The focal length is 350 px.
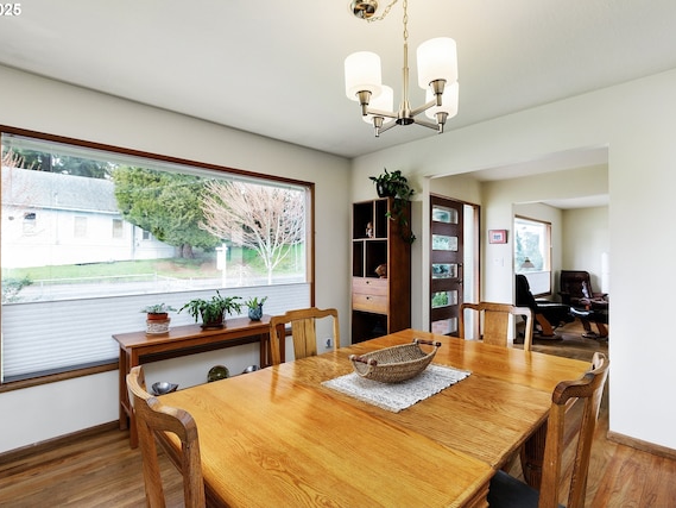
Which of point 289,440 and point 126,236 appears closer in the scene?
point 289,440

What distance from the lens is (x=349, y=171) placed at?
431cm

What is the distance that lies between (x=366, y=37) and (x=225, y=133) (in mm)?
1849

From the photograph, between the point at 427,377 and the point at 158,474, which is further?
the point at 427,377

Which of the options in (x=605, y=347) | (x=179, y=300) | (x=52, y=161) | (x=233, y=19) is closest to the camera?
(x=233, y=19)

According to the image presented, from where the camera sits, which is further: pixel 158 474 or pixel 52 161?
pixel 52 161

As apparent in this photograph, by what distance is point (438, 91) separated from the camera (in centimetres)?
135

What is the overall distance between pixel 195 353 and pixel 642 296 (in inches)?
136

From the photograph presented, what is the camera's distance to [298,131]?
3.37 metres

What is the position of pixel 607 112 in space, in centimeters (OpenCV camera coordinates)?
(193, -101, 245)

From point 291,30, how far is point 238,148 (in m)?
1.68

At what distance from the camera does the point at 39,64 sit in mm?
2258

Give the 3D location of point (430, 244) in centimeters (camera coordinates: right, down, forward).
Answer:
(113, -11, 421)

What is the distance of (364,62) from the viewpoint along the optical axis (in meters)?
1.43

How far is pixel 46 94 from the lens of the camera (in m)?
2.44

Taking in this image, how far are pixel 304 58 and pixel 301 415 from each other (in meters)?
1.99

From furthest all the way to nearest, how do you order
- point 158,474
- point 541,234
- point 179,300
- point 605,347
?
1. point 541,234
2. point 605,347
3. point 179,300
4. point 158,474

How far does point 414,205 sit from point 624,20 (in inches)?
86.5

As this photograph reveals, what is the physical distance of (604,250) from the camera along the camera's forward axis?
727 cm

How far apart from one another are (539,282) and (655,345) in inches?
202

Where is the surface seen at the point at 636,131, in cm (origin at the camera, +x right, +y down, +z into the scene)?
(204, -84, 234)

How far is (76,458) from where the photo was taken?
2311mm

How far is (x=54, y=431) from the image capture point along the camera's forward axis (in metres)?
2.46
